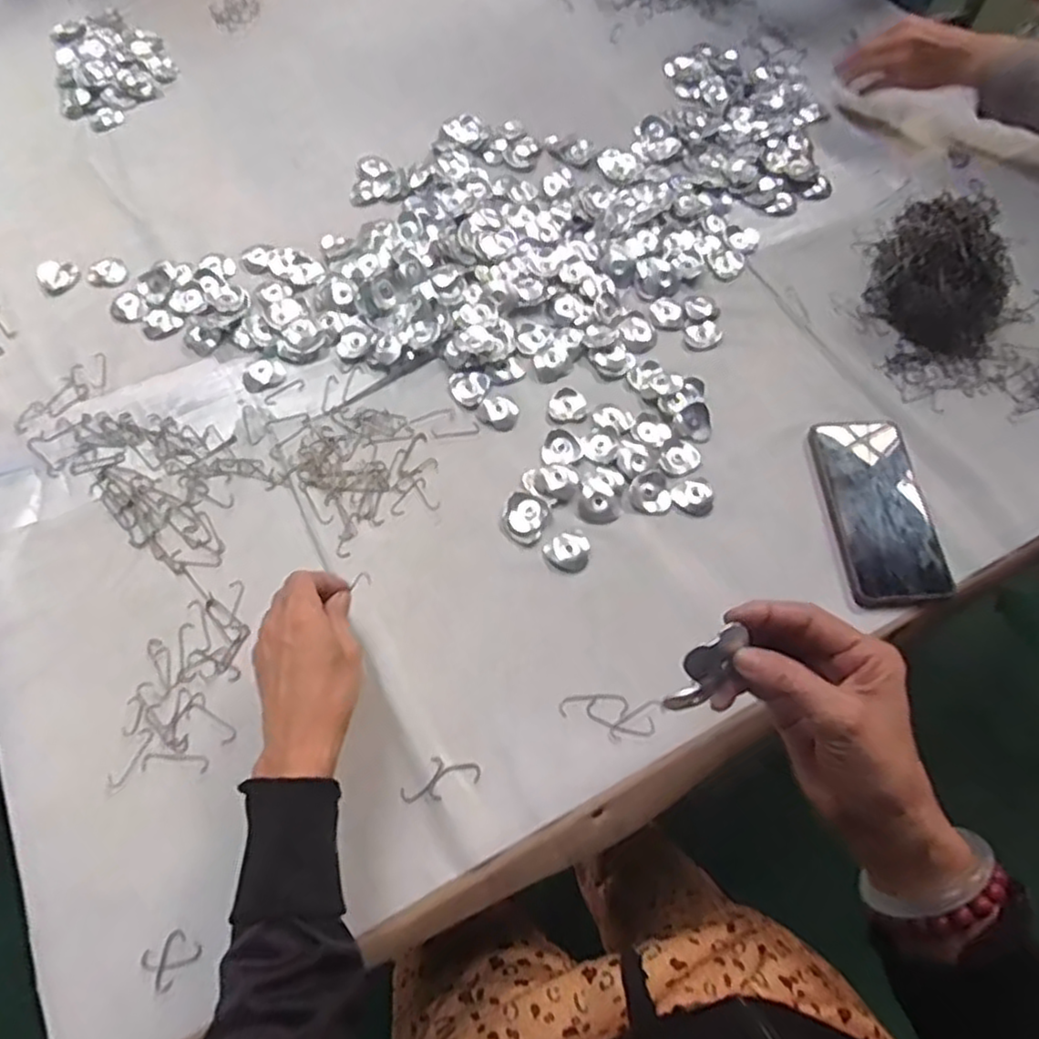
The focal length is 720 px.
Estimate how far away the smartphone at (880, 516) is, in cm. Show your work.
Edges: (852, 422), (908, 607)
Physical size parallel to the image plane: about 16.2 cm
Size in pixels = sqrt((908 - 852)^2 + (607 - 422)^2) = 193 px
Distance from the camera = focal length * physical size / size in pixels = 720 * 16.2 / 193 = 60.4 cm
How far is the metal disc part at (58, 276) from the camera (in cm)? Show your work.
Edges: (36, 277), (80, 277)
Physical size parallel to the image plane: about 4.4 cm
Size in pixels = 80 - 36 = 44 px
Distance from the camera = focal length * physical size / size in pixels = 720 * 4.4 / 44 = 72.0 cm
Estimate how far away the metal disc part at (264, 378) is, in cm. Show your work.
Edges: (243, 384), (283, 365)
Physical size parallel to the image plane: about 4.1 cm
Size in pixels = sqrt((283 - 243)^2 + (384 - 365)^2) = 44 px
Distance from the camera = focal length * physical size / size in pixels = 720 * 4.1 / 44 = 67.1 cm
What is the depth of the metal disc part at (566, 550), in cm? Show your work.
Edges: (542, 553), (590, 553)
Physical size parallel to the image plane: about 4.0 cm
Size in pixels = 590 - 542 = 48 px
Distance from the camera = focal length * physical size / size in pixels = 720 * 4.0 / 48 = 60.0 cm
